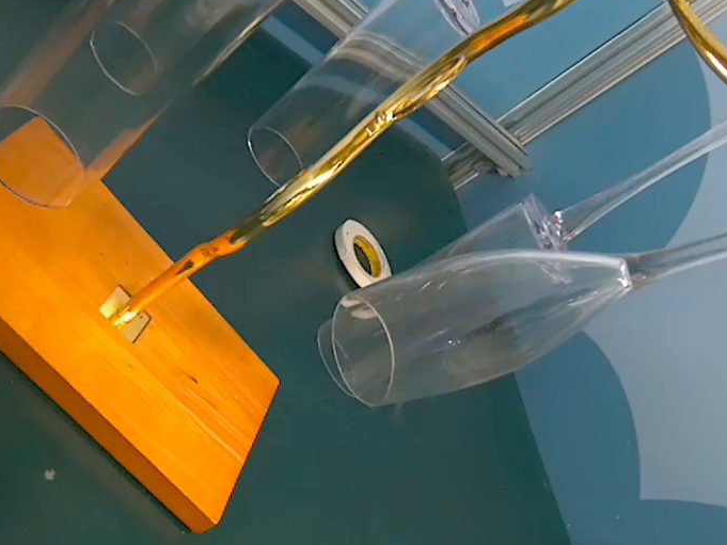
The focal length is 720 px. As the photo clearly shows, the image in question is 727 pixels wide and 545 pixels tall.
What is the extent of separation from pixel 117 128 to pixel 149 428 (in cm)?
16.6

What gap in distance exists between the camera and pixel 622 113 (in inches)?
36.11

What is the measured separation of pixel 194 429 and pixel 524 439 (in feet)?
1.69

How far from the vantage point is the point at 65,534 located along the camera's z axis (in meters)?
0.32

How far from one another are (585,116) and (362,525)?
2.060 ft

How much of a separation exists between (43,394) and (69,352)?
2.3 centimetres

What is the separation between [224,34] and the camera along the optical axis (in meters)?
0.23

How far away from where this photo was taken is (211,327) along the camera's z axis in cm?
43.6

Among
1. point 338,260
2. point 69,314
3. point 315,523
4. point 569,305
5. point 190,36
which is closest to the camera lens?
point 190,36

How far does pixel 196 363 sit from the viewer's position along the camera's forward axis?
41.2cm

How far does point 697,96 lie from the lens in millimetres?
869

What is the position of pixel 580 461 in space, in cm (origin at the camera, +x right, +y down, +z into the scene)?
(25.6, 21.5, 84.8)

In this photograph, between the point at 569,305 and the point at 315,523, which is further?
the point at 315,523

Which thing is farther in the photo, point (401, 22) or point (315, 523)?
point (315, 523)

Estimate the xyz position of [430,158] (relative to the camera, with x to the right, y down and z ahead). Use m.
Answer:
(0.084, -0.130, 0.950)

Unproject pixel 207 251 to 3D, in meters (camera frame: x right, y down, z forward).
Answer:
(-0.076, -0.007, 0.345)

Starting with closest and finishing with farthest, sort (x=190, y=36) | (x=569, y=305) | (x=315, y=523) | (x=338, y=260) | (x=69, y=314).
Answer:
1. (x=190, y=36)
2. (x=569, y=305)
3. (x=69, y=314)
4. (x=315, y=523)
5. (x=338, y=260)

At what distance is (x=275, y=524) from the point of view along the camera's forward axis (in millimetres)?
435

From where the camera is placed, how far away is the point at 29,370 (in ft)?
1.12

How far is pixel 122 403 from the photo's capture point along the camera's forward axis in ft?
1.17

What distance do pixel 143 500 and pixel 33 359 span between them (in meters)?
0.09

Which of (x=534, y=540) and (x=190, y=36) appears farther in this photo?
(x=534, y=540)

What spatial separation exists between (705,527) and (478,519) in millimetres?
286
